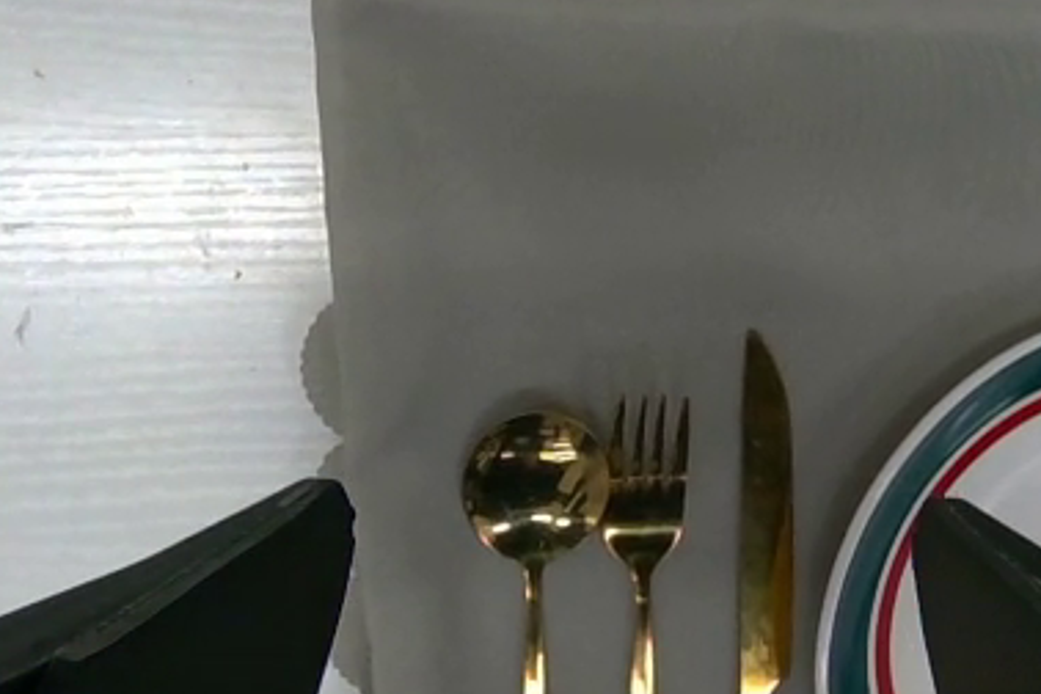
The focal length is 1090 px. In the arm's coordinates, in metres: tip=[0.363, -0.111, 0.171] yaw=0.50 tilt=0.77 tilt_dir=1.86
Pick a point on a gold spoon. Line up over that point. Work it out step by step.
Gold spoon: pixel (538, 472)
Where the gripper would land: (543, 383)
Offset right in the image: about -0.003 m
Offset up in the image: about -0.021 m
Image right, in the arm's axes = (cos(yaw), sin(yaw)) = (cos(0.50), sin(0.50)) = (0.878, 0.479)
Image up, in the arm's axes = (-sin(yaw), cos(yaw)) = (-0.479, 0.878)
Move = offset right * image right + offset up * image up = -0.003 * (0.878, 0.479) + (-0.021) * (-0.479, 0.878) = (0.007, -0.020) m
Target = tip + move = (0.363, -0.111) + (0.007, -0.020) = (0.370, -0.131) m
Length of the move = sqrt(0.007^2 + (-0.020)^2) = 0.021 m
Lined up before the move (within 0.02 m)? 0.021 >= 0.02, so no
